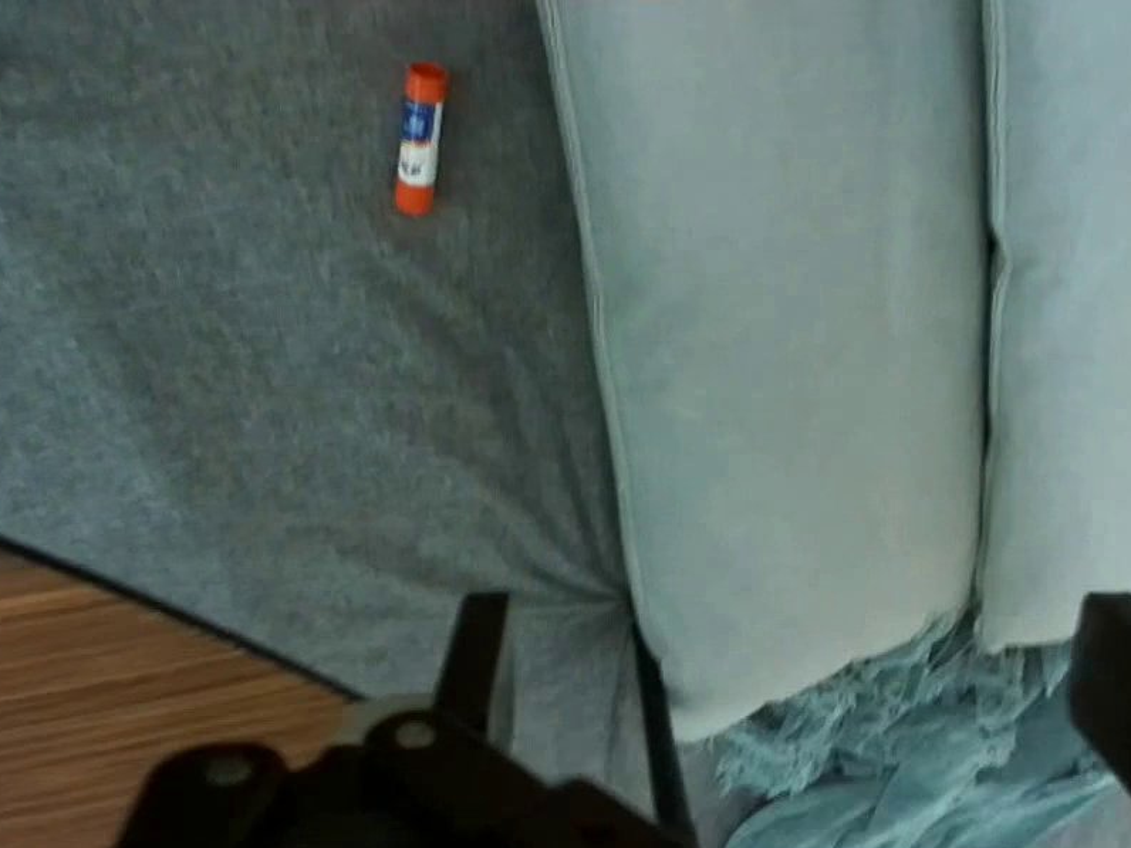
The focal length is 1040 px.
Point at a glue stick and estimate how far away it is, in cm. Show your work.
Location: (419, 139)
Endpoints: (412, 217), (428, 63)
Size in pixels = √((428 - 412)² + (217 - 63)²) = 155 px
True size ≈ 11.1 cm
Distance from the camera = focal length · true size / size in pixels = 1040 · 11.1 / 155 = 74.5 cm
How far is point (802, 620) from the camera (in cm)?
87.5
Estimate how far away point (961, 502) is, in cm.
88.4
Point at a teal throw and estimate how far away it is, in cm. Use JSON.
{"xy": [920, 767], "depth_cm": 115.4}
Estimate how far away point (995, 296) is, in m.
0.783
